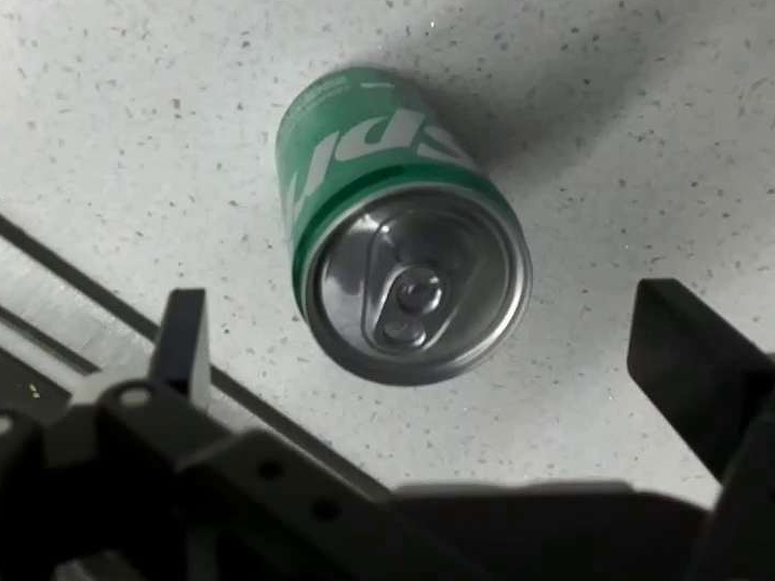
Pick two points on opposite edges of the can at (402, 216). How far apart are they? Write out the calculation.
Actual span ≈ 5.4 cm
Edges: (296, 300), (474, 161)
Apparent span = √((474 - 296)² + (300 - 161)²) = 226 px
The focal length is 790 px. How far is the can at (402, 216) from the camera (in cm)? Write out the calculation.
Depth = focal length × actual span / apparent span = 790 × 5.4 / 226 = 18.9 cm
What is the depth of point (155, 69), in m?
0.27
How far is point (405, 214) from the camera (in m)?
0.18
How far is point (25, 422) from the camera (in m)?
0.11
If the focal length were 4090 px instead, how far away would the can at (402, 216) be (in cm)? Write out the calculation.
Depth = focal length × actual span / apparent span = 4090 × 5.4 / 226 = 97.7 cm
